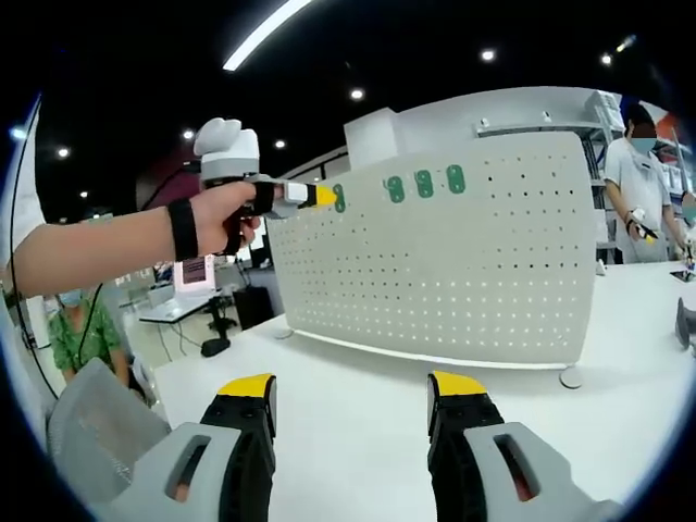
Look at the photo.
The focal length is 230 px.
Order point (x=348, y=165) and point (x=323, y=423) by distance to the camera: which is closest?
Point (x=323, y=423) is closer.

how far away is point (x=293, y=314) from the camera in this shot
The depth is 62.6 cm.

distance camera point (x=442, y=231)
Point (x=442, y=231) sits about 33.5 cm away.

